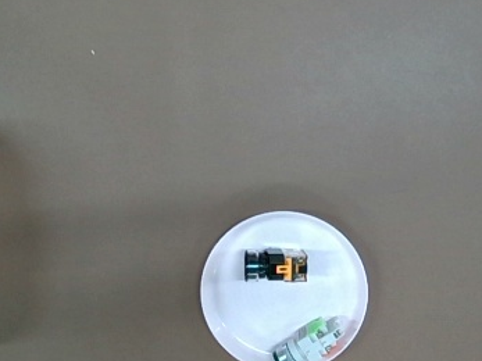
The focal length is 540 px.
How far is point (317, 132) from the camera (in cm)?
58.7
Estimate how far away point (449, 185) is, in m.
0.59
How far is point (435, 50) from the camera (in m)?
0.57
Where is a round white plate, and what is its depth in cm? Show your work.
Location: (256, 314)
Edge pixels: (200, 292), (367, 292)
Span in pixels = 367 - 200 = 167 px
True span ≈ 18.5 cm
Depth = focal length · true span / span in pixels = 540 · 18.5 / 167 = 59.8 cm
